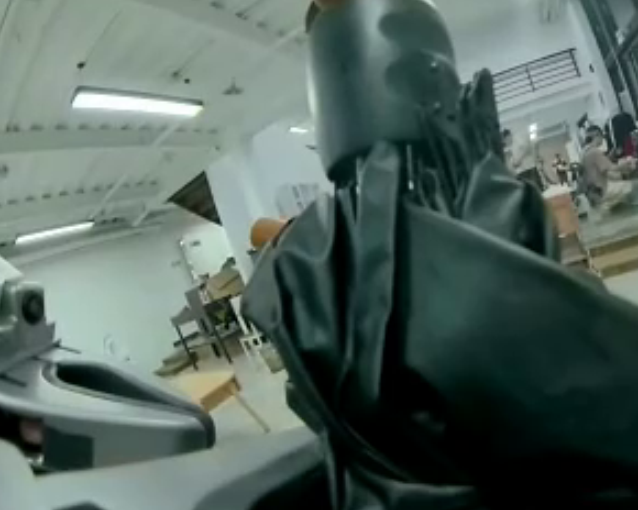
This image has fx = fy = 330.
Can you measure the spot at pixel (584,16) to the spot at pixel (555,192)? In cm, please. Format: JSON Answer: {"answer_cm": 620.3}
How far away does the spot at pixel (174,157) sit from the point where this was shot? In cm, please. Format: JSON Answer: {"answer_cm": 467.4}
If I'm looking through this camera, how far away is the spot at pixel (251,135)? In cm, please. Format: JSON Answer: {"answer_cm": 461.7}
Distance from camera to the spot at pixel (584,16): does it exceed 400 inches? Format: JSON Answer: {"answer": false}
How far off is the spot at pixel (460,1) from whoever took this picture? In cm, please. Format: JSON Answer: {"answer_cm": 259.2}
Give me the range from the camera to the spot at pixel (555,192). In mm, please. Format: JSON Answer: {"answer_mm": 2263}
